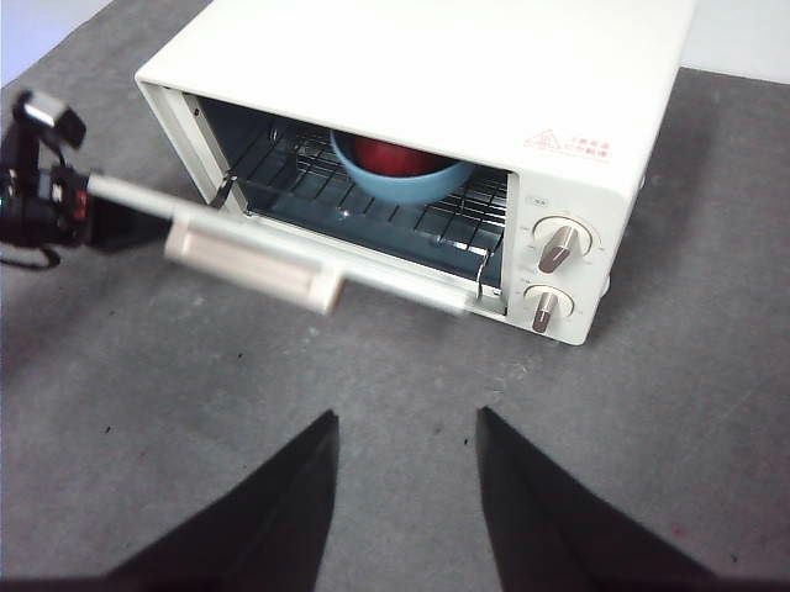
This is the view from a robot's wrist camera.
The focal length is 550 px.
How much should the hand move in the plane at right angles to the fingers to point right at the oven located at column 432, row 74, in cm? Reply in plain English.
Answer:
Aiming the tool tip at the oven located at column 432, row 74 without moving forward requires 1.8 centimeters to the right and 7.4 centimeters up.
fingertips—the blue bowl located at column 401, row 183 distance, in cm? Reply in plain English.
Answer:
The separation between the fingertips and the blue bowl located at column 401, row 183 measures 31.3 centimeters.
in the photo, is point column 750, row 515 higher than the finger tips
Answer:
No.
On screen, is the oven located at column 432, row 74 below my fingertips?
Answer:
No.
